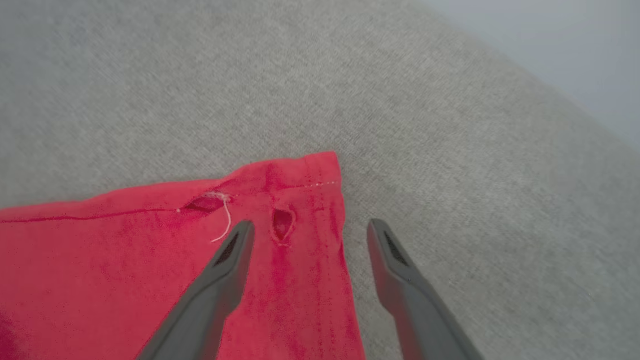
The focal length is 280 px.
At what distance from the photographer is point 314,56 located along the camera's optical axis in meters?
0.18

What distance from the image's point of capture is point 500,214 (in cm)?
15.7

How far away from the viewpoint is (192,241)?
5.23 inches

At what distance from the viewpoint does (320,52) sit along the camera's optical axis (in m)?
0.18

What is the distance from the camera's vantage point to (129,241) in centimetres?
13.1

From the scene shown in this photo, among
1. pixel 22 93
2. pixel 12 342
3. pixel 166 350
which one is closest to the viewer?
pixel 166 350

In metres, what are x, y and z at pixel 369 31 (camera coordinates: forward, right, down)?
(0.189, 0.033, -0.099)

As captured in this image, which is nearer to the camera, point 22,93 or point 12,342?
point 12,342

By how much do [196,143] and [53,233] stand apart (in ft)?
0.28

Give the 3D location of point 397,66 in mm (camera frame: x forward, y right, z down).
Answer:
(182, 49, -73)

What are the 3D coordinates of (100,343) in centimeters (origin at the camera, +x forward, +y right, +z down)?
(12.0, -10.0, 7.5)

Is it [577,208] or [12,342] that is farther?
[577,208]

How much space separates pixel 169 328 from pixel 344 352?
90 mm

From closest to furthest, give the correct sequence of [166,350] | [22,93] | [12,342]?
[166,350] → [12,342] → [22,93]

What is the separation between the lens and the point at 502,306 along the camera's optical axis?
14.2 centimetres

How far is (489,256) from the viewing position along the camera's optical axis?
14.9cm

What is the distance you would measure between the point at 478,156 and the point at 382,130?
0.187 feet

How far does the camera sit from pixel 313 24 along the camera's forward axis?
0.613 ft

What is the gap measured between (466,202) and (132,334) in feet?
0.58

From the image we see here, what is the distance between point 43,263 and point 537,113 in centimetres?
29.0

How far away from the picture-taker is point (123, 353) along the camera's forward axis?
0.12 metres

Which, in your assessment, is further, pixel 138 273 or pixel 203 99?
pixel 203 99

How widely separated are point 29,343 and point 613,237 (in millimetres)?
308
